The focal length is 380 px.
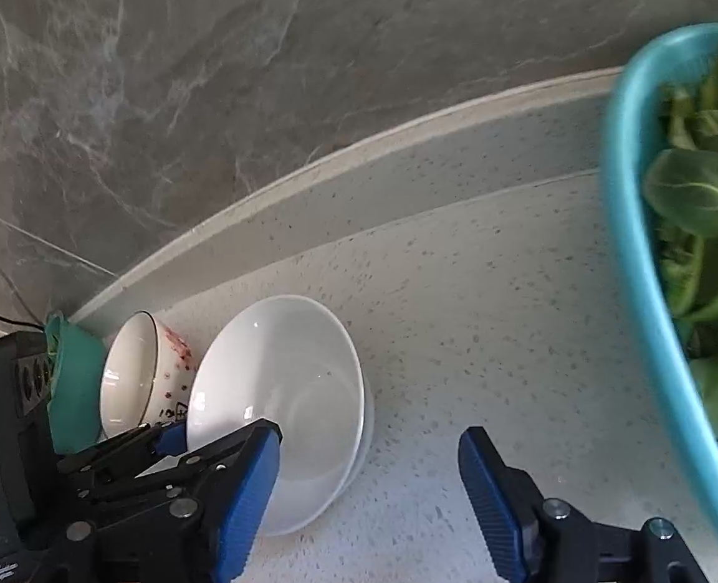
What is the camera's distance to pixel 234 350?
0.21 m

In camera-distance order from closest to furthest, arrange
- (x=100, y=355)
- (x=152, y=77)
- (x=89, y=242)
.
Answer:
(x=152, y=77)
(x=89, y=242)
(x=100, y=355)

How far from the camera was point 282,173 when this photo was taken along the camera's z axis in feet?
0.76

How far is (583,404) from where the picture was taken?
0.487 ft

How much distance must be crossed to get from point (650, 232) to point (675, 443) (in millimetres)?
65

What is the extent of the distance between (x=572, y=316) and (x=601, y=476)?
0.08 m

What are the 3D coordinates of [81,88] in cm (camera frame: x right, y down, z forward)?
(-15.1, -11.7, 15.2)

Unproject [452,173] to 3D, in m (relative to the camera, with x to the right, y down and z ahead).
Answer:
(0.052, -0.067, 0.206)

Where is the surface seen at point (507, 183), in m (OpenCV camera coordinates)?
(0.085, -0.064, 0.209)

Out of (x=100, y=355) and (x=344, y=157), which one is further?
(x=100, y=355)

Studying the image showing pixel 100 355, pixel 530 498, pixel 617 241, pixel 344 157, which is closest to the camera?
pixel 530 498

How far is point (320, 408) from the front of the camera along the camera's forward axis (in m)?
0.21

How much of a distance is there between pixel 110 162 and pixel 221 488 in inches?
8.88

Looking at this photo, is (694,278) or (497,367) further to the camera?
(497,367)

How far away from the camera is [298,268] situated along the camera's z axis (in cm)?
27.7

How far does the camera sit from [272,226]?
0.26 metres

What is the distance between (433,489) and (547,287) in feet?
0.38

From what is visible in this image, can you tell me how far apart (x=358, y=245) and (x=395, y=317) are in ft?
0.20

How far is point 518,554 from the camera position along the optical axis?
56mm

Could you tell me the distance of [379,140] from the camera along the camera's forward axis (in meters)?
0.20

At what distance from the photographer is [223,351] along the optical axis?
0.21 m

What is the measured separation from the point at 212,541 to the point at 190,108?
199 millimetres

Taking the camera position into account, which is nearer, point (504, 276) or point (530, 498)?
point (530, 498)
